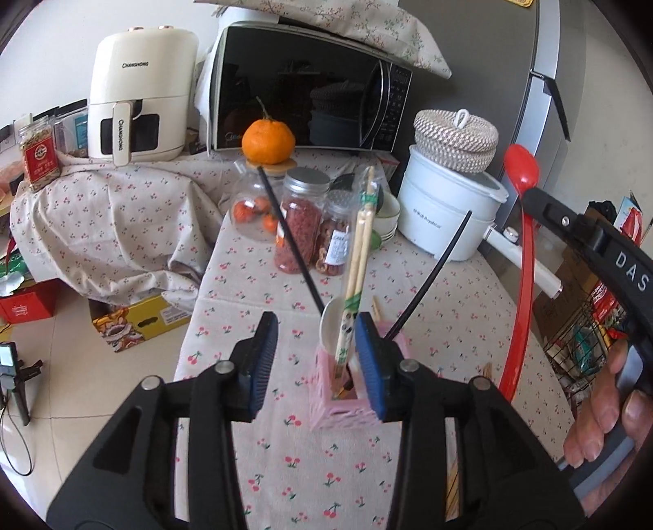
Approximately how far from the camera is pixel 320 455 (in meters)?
0.18

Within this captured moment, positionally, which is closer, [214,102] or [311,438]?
[311,438]

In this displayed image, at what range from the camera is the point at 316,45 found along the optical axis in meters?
0.35

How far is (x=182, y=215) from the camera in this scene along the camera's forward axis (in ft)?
1.46

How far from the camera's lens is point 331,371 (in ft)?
0.56

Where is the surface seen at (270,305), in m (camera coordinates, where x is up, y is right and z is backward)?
(-0.064, -0.058, -0.319)

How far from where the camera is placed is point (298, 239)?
334mm

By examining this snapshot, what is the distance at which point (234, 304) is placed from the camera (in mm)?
308

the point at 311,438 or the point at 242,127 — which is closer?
the point at 311,438

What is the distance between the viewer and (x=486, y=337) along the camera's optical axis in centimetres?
33.0

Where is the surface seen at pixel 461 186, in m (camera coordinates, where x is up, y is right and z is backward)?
(0.119, 0.250, -0.366)

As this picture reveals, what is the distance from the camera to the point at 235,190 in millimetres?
406

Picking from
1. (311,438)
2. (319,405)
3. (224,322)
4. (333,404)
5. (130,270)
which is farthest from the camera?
(130,270)

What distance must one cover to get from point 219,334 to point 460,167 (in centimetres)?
44.9

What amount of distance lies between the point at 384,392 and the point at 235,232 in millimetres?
397

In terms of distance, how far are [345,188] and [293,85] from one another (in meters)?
0.23

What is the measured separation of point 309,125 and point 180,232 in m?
0.35

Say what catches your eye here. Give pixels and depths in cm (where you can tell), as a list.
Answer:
- pink slotted plastic utensil holder (341, 402): 14.6 cm
- long red plastic spoon (526, 265)
